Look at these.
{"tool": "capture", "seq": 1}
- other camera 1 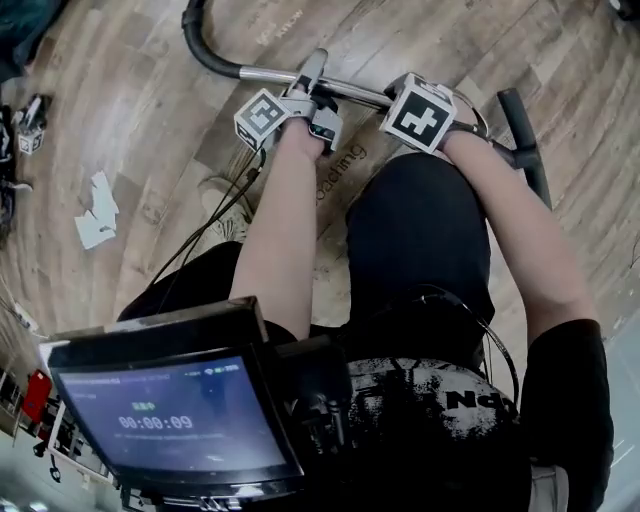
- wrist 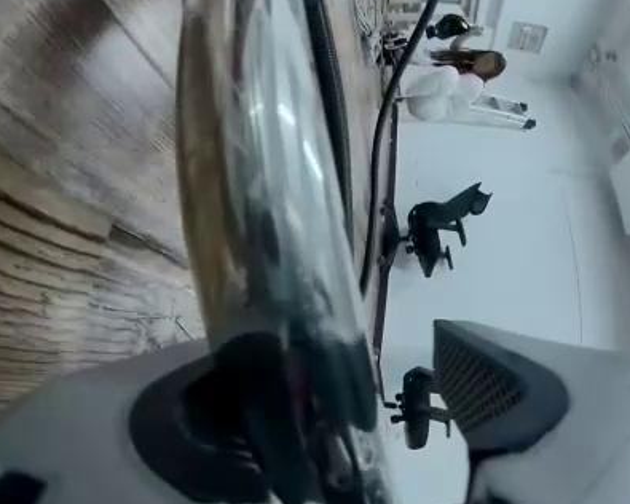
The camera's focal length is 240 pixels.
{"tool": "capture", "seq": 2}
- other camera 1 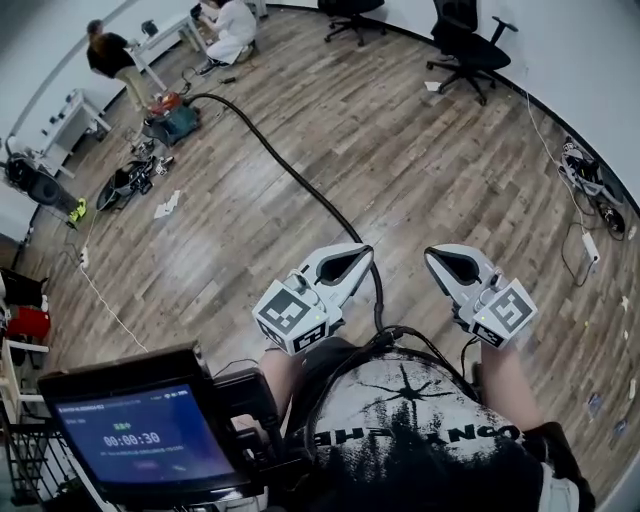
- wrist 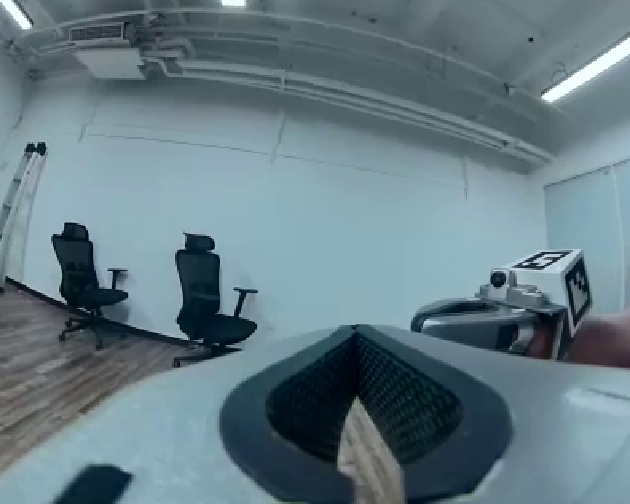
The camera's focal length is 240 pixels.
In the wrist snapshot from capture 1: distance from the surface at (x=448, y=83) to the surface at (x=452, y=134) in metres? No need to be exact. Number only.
1.6

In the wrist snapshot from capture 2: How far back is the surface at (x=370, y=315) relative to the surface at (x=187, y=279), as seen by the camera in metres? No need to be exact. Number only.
0.6

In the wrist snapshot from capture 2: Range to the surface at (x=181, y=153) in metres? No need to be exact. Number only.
2.4

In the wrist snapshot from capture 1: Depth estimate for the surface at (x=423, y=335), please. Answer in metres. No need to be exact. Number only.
2.0

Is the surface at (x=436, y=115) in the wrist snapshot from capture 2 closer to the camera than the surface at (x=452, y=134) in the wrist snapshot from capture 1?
yep

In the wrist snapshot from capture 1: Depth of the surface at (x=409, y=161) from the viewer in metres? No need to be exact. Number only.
2.5

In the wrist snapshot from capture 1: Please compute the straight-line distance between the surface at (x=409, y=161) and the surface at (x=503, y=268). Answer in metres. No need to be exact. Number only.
1.5

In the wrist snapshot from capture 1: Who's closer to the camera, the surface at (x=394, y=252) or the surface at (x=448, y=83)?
surface at (x=448, y=83)

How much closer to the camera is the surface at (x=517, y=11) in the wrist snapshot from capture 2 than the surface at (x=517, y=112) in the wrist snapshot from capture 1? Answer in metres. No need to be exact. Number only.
0.9

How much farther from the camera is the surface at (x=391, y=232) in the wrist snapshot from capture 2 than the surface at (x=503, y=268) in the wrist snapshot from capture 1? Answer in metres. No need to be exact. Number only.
0.6

